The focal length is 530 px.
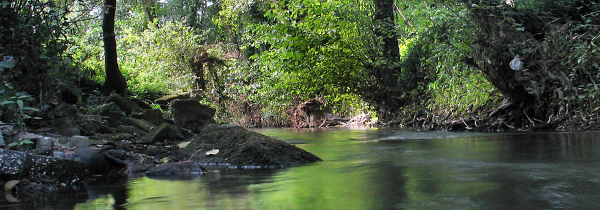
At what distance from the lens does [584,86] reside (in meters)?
8.85

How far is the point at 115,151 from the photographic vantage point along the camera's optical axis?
17.3 feet

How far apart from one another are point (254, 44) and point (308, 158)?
27.6ft

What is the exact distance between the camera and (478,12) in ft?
31.8

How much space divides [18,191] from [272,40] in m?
9.17

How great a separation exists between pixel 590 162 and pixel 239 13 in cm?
1867

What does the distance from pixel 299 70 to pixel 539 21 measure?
212 inches

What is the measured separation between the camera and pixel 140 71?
2195cm

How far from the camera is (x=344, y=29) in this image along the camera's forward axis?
42.8 feet

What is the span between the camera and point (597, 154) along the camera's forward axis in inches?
200

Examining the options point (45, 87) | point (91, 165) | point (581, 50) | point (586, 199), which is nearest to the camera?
point (586, 199)

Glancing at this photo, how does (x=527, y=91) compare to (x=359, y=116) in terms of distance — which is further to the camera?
(x=359, y=116)

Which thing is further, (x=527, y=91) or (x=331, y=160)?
(x=527, y=91)

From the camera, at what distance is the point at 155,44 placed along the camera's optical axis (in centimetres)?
2173

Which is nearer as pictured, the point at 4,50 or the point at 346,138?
the point at 4,50

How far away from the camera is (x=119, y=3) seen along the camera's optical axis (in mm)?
27844

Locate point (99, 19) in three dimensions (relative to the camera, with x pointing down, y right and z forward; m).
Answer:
(-2.97, -6.90, 18.19)

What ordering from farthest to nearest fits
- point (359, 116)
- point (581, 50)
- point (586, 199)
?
point (359, 116) → point (581, 50) → point (586, 199)

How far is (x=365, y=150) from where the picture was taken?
6.86 metres

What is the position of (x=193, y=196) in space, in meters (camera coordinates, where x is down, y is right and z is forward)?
(0.60, -0.69, 3.45)

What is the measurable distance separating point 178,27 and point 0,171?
1830 cm

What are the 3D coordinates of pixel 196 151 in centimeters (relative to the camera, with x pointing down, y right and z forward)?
(51, -114, 577)

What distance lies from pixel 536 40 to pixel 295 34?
17.2 ft
